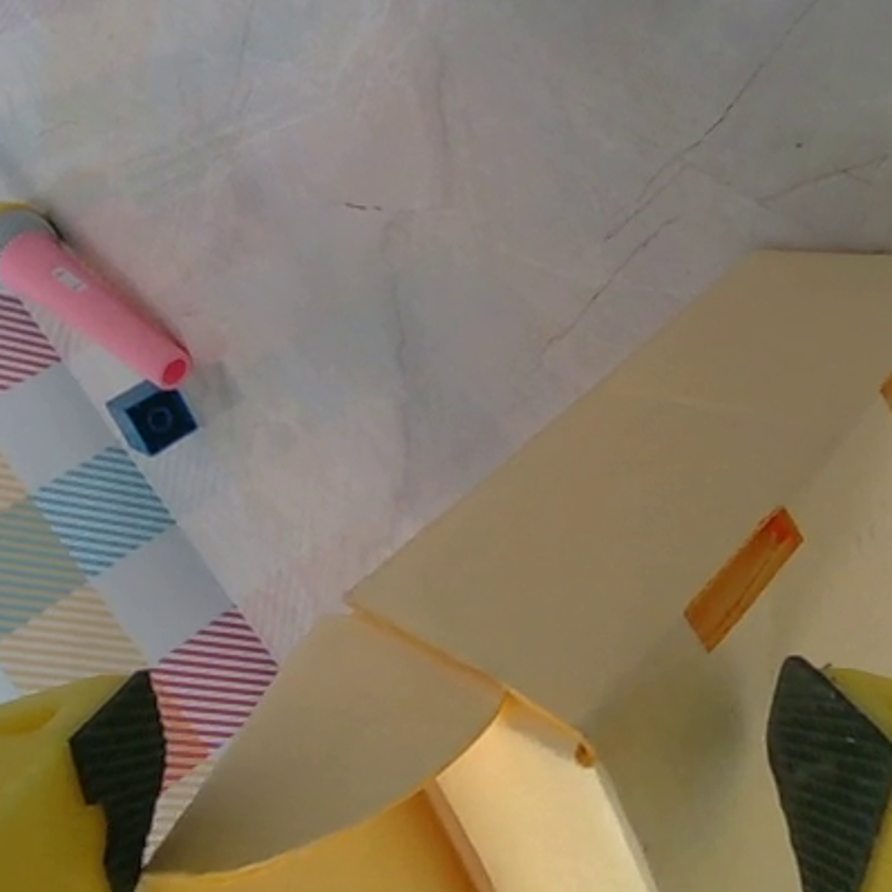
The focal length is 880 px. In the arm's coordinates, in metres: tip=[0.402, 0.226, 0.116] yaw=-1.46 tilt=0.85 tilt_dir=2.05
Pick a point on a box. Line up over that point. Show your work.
Box: at (732, 450)
Going straight down, the gripper lands at: (466, 716)
Offset right in the picture ≈ -0.002 m
Offset up in the picture ≈ 0.002 m
Picture right, in the arm's axes = (cos(yaw), sin(yaw)) = (cos(-1.46), sin(-1.46)) = (0.111, -0.994)
Picture up, in the arm's axes = (-sin(yaw), cos(yaw)) = (0.994, 0.111)
Move = offset right × picture right + offset up × picture up = -0.002 × (0.111, -0.994) + 0.002 × (0.994, 0.111) = (0.002, 0.002) m
New position = tip + move = (0.402, 0.226) + (0.002, 0.002) = (0.404, 0.228) m
Length of the move = √(0.002² + 0.002²) = 0.003 m
Lined up before moving (within 0.02 m)? 0.003 < 0.02, so yes
